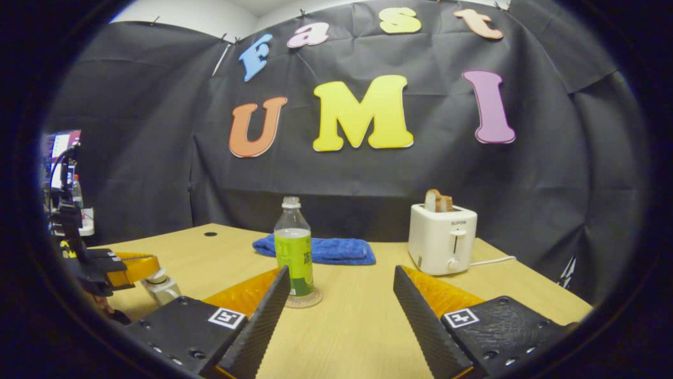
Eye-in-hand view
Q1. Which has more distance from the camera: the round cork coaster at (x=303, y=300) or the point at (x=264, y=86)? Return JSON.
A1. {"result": "point at (x=264, y=86)"}

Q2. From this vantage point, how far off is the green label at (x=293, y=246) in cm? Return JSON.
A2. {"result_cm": 29.5}

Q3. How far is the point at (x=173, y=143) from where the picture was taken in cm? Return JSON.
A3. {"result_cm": 87.9}

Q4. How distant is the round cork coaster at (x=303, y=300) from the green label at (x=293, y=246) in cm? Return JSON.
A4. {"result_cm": 12.4}

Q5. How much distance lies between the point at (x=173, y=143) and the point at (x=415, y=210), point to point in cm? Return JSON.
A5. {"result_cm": 126.4}

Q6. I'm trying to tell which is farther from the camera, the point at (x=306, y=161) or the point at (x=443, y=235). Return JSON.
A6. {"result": "point at (x=306, y=161)"}

